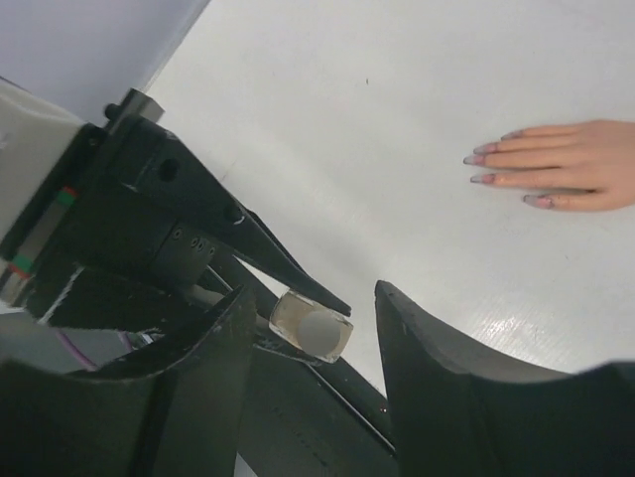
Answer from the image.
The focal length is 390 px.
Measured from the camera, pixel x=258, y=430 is 44.0 centimeters away.
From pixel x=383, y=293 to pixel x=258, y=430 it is 37.8 centimeters.
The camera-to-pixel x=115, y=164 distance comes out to 11.8 centimeters.
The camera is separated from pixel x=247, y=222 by 15.3 centimeters.
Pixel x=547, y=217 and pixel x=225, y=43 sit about 46.9 centimeters from each other.
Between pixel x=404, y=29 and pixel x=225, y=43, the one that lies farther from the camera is pixel x=225, y=43.
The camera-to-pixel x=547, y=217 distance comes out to 38.2 centimeters.
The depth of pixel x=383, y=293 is 13.1 centimeters.
